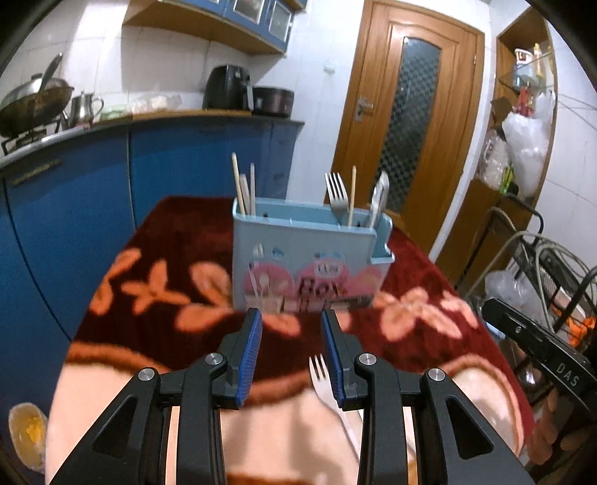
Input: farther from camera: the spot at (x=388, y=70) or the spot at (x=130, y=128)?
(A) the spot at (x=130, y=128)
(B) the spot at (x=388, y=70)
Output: B
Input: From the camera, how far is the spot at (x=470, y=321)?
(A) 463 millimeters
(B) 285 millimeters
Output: B
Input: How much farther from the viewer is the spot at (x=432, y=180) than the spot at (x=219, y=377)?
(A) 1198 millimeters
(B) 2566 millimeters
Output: A
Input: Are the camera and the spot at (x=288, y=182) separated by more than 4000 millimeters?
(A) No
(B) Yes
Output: A
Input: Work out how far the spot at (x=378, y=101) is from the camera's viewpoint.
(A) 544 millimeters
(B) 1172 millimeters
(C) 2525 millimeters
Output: B
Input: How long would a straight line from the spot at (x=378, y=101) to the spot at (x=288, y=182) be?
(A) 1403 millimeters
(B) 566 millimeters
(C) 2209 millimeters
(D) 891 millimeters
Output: D
